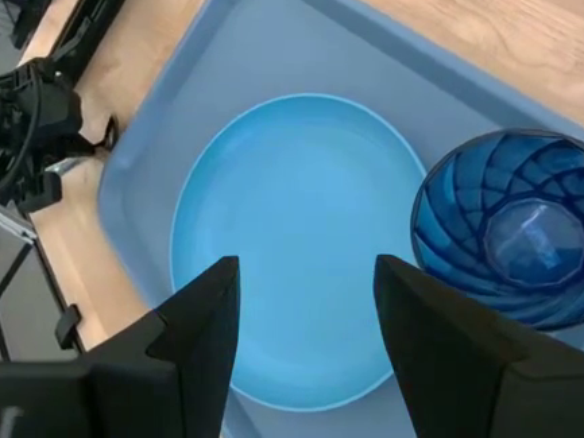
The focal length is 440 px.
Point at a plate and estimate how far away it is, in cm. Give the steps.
Location: (298, 194)
Opposite edges: (260, 402), (323, 94)
Apparent size = √((323 - 260)² + (402 - 94)²) = 314 px
Real size ≈ 25.2 cm
Distance = focal length × real size / apparent size = 440 × 25.2 / 314 = 35.3 cm
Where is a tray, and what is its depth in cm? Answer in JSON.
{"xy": [283, 38], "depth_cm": 41.9}
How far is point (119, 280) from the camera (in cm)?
51.0
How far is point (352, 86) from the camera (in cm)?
36.8
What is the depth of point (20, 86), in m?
0.473
